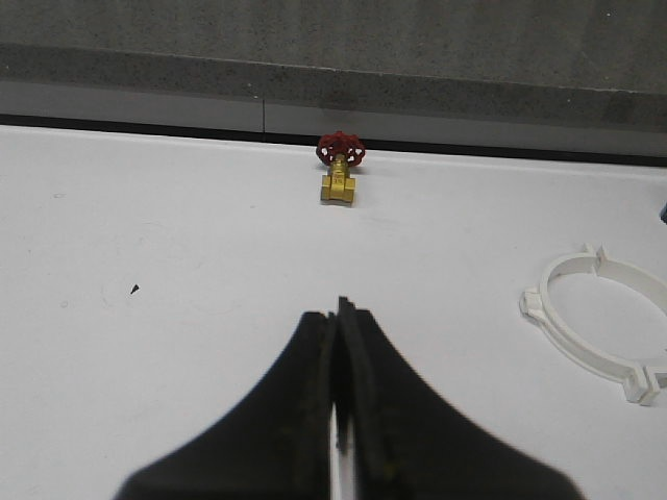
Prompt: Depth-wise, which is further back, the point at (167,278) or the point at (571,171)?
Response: the point at (571,171)

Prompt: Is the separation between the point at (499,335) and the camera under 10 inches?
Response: no

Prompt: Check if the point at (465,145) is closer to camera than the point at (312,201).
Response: no

